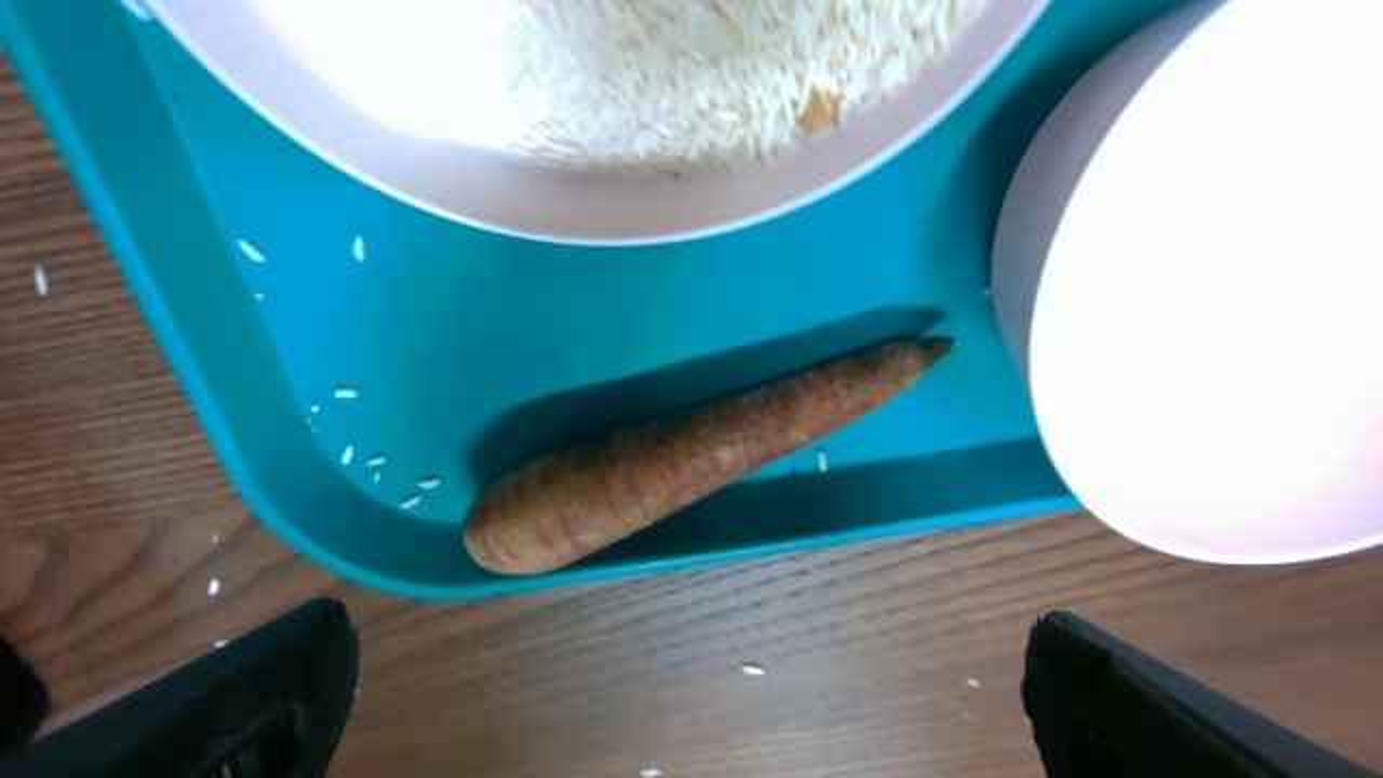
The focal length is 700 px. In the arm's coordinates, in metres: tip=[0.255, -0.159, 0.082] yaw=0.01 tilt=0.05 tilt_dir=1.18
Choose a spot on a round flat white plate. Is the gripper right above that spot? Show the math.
Round flat white plate: at (647, 199)
Where the gripper would land: (683, 386)
Gap right in the image ~ -0.008 m
Gap up in the image ~ 0.048 m
Image right, in the arm's axes = (cos(yaw), sin(yaw)) = (cos(0.01), sin(0.01)) = (1.000, 0.010)
Image up, in the arm's axes = (-sin(yaw), cos(yaw)) = (-0.010, 1.000)
Move = gap right * image right + gap up * image up = -0.008 * (1.000, 0.010) + 0.048 * (-0.010, 1.000) = (-0.008, 0.048) m
Target = tip + move = (0.255, -0.159) + (-0.008, 0.048) = (0.247, -0.111) m
Distance to move = sqrt((-0.008)**2 + 0.048**2) = 0.049 m
Lined up (within 0.02 m)? 0.049 >= 0.02, so no
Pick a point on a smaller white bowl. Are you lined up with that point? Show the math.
Smaller white bowl: at (1211, 303)
Where the gripper would land: (683, 386)
Gap right in the image ~ 0.119 m
Gap up in the image ~ 0.026 m
Image right, in the arm's axes = (cos(yaw), sin(yaw)) = (cos(0.01), sin(0.01)) = (1.000, 0.010)
Image up, in the arm's axes = (-sin(yaw), cos(yaw)) = (-0.010, 1.000)
Move = gap right * image right + gap up * image up = 0.119 * (1.000, 0.010) + 0.026 * (-0.010, 1.000) = (0.119, 0.027) m
Target = tip + move = (0.255, -0.159) + (0.119, 0.027) = (0.374, -0.132) m
Distance to move = sqrt(0.119**2 + 0.027**2) = 0.122 m
Lined up (within 0.02 m)? 0.122 >= 0.02, so no
